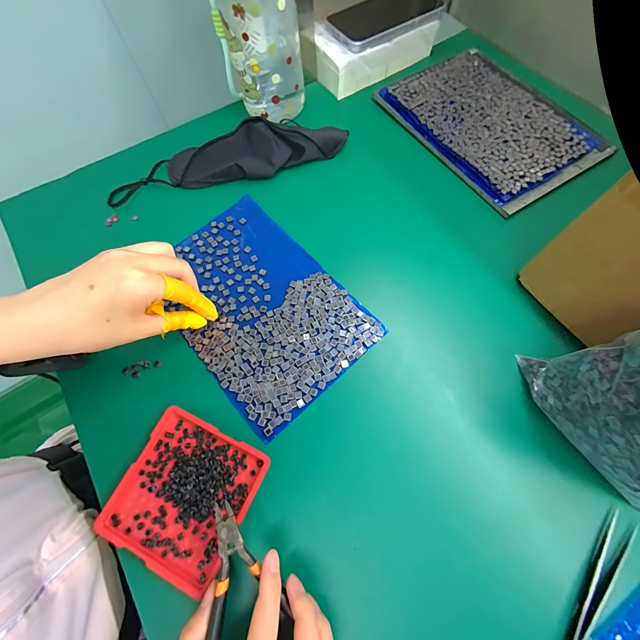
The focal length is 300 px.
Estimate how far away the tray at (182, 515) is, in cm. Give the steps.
Opposite edges: (232, 438), (150, 570)
Real span ≈ 12.3 cm
Apparent span = √((232 - 150)² + (570 - 438)²) = 155 px
Distance = focal length · real span / apparent span = 300 · 12.3 / 155 = 23.8 cm
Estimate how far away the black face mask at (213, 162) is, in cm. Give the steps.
Opposite edges: (111, 192), (343, 146)
Real span ≈ 28.3 cm
Apparent span = √((343 - 111)² + (192 - 146)²) = 237 px
Distance = focal length · real span / apparent span = 300 · 28.3 / 237 = 35.8 cm
